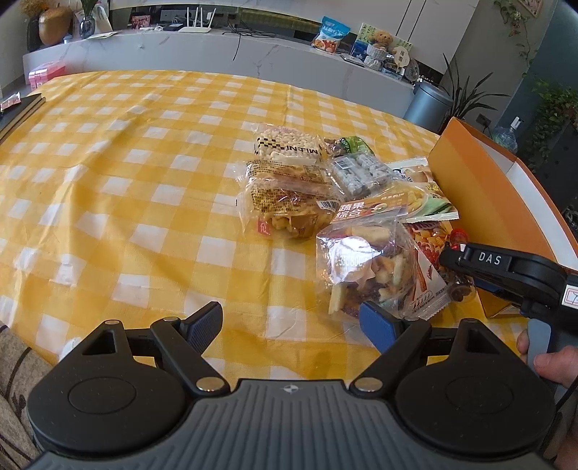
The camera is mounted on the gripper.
### how wide the crisp bag at (289, 199) is?
9.5 cm

### Which is the more distant of the checked yellow cloth at (121, 222) and the box at (504, 208)?
The box

### Give the depth of the crisp bag at (289, 199) relative to the camera.
23.8 cm

